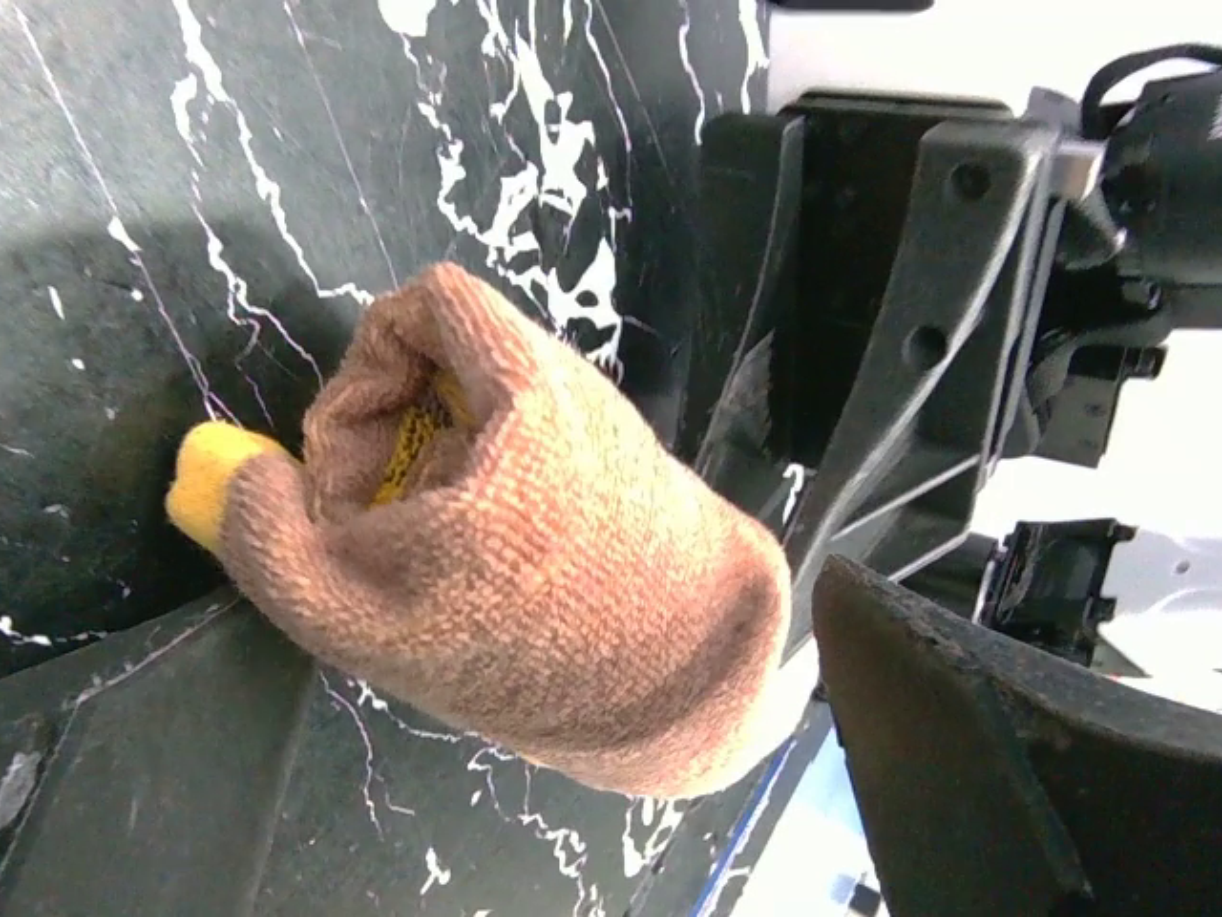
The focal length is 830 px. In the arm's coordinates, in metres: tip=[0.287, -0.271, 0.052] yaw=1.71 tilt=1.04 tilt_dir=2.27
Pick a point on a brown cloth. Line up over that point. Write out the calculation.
Brown cloth: pixel (552, 597)
Spot straight below the gripper: (563, 570)
Error right in the image ≈ -0.034 m
Error up in the image ≈ 0.021 m, ignoring height (the point only appears below the landing spot because of the viewpoint)
Image right, in the arm's axes = (cos(yaw), sin(yaw)) = (cos(1.71), sin(1.71)) = (-0.139, 0.990)
Image up, in the arm's axes = (-sin(yaw), cos(yaw)) = (-0.990, -0.139)
Move = error right × image right + error up × image up = -0.034 × (-0.139, 0.990) + 0.021 × (-0.990, -0.139) = (-0.016, -0.037) m
Target = tip + move = (0.287, -0.271) + (-0.016, -0.037) = (0.271, -0.308) m
Distance to move = √((-0.016)² + (-0.037)²) = 0.040 m
Lined up before the move (within 0.02 m)? 0.040 ≥ 0.02, so no
